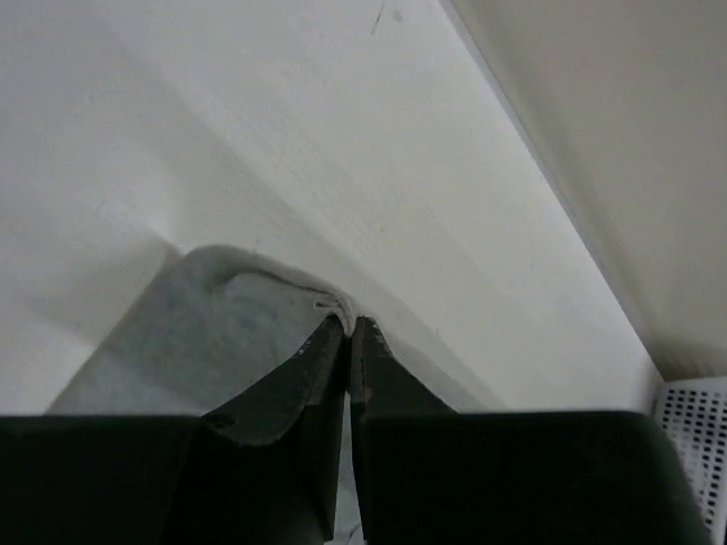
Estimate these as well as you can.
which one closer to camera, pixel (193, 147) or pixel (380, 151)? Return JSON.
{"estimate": "pixel (193, 147)"}
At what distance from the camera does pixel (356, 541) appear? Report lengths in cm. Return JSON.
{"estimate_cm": 7.1}
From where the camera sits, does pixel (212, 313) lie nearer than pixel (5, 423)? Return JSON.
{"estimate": false}
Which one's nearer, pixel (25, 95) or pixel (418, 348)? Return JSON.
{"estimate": "pixel (25, 95)"}
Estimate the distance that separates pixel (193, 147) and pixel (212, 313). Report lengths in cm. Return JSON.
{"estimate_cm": 8.2}
